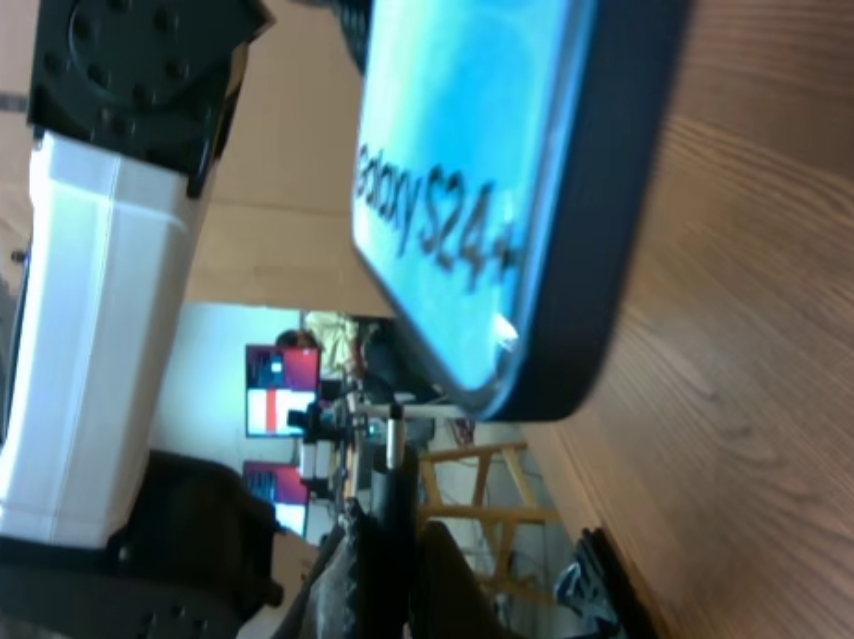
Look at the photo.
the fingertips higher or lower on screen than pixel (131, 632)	Higher.
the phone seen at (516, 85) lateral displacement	Right: 0.8 cm.
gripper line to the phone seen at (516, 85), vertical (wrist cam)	Up: 6.9 cm.
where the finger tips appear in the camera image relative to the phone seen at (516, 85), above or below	Below.
